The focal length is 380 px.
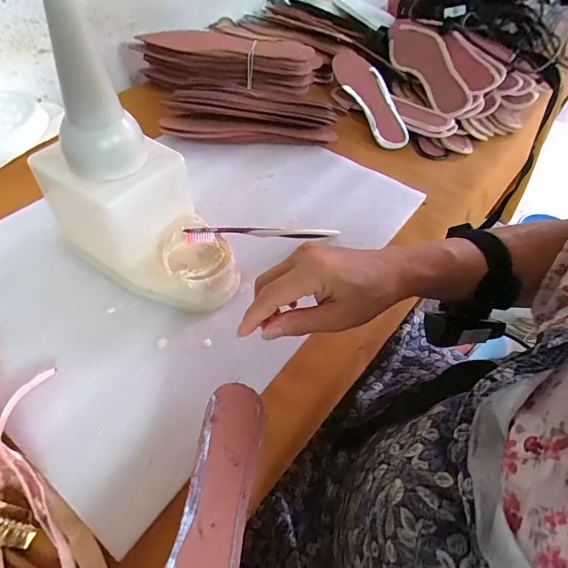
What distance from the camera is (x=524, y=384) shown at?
221 millimetres

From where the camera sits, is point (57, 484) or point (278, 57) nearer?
point (57, 484)

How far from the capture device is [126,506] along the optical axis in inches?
11.23

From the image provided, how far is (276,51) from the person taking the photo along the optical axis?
0.59 m

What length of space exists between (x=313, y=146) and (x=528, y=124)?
37.1 centimetres

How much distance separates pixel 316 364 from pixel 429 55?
516 mm

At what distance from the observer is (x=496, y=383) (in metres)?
0.24

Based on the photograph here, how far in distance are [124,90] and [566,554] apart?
0.78 m

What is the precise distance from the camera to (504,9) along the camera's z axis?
0.67 meters

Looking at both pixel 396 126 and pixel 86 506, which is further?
pixel 396 126

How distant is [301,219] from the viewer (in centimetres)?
48.7

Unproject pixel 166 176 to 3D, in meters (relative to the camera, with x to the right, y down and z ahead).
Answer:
(-0.112, -0.102, 0.364)

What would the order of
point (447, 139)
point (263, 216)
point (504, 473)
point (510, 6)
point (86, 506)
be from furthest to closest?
point (510, 6), point (447, 139), point (263, 216), point (86, 506), point (504, 473)

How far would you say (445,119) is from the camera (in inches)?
22.98

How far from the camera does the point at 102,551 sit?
0.26 m

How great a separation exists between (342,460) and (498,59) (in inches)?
23.97

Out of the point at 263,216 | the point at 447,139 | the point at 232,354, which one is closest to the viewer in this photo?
the point at 232,354

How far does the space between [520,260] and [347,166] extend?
0.28m

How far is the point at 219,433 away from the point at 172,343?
132 millimetres

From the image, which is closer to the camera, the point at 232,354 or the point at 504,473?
the point at 504,473

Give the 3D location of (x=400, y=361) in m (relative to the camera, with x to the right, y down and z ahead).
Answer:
(0.155, 0.103, 0.508)

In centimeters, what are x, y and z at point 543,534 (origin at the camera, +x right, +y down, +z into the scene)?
(11.9, 11.4, 17.5)

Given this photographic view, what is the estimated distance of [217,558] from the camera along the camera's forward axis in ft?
0.79
